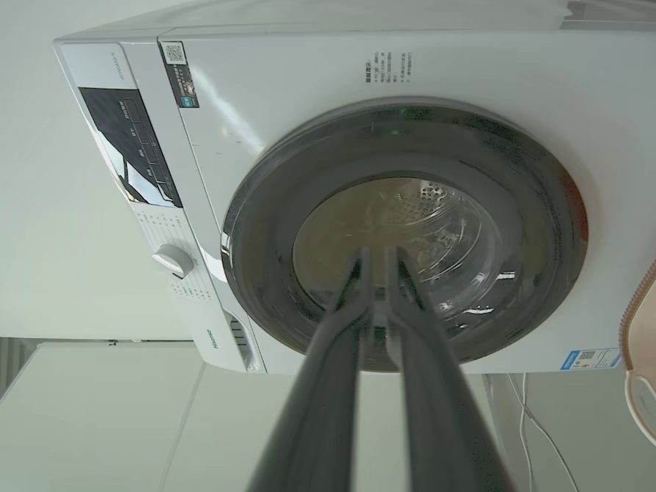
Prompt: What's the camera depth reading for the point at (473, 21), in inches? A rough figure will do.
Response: approximately 14 inches

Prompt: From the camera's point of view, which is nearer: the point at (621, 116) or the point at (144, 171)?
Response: the point at (621, 116)

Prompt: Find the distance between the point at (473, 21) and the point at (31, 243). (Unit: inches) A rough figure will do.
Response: approximately 62 inches

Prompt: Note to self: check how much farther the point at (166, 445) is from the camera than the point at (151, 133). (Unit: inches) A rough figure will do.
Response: approximately 34 inches

